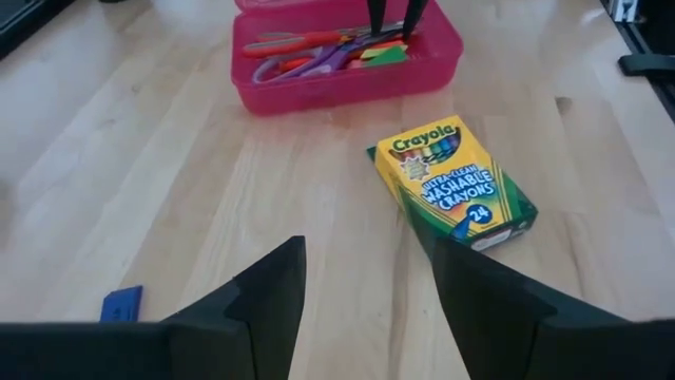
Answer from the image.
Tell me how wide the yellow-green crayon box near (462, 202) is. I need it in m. About 0.074 m.
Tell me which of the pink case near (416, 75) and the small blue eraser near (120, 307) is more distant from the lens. The pink case is more distant.
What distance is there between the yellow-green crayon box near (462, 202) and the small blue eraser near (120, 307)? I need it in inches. That's roughly 9.2 in.
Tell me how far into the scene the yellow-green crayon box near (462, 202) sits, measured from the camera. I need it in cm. Approximately 22.8 cm.
